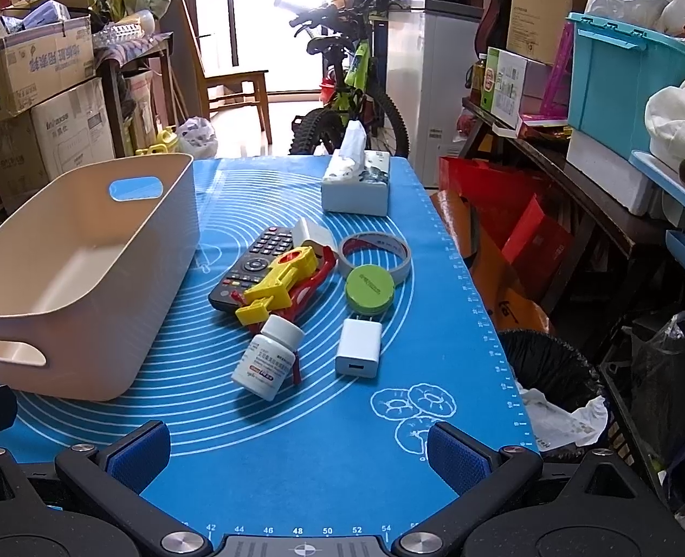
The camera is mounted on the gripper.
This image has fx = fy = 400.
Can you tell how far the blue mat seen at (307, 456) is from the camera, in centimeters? Approximately 27.5 centimeters.
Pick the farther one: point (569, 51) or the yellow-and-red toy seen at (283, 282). Point (569, 51).
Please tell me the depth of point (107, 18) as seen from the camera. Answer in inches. Approximately 56.4 inches.
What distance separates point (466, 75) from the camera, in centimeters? Approximately 140.1 centimeters.
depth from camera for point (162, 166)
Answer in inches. Approximately 18.1 inches.
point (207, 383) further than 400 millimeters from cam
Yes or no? No.
